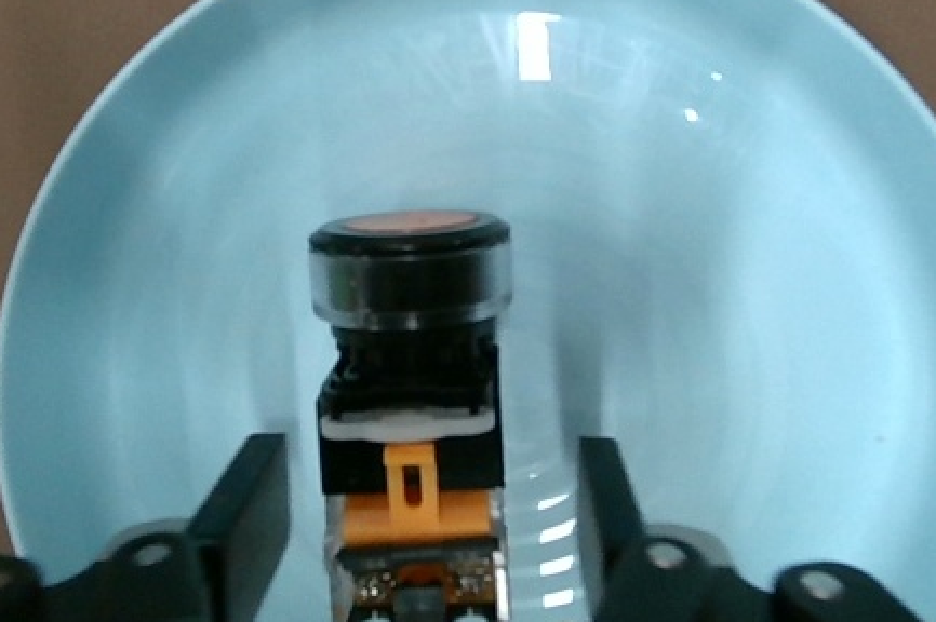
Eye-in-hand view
left/right + up/down from the gripper axis to the light blue plate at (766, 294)
That's 6.6 cm right and 4.2 cm up.
